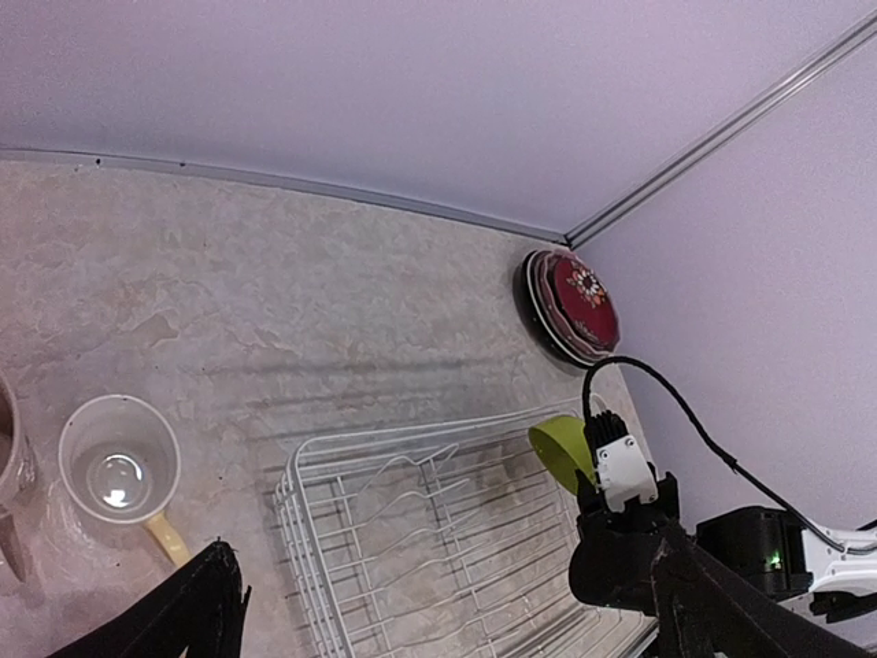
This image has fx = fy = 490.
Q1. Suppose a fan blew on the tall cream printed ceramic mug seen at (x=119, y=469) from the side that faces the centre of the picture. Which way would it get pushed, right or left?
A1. left

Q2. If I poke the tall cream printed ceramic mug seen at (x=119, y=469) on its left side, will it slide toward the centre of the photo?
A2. yes

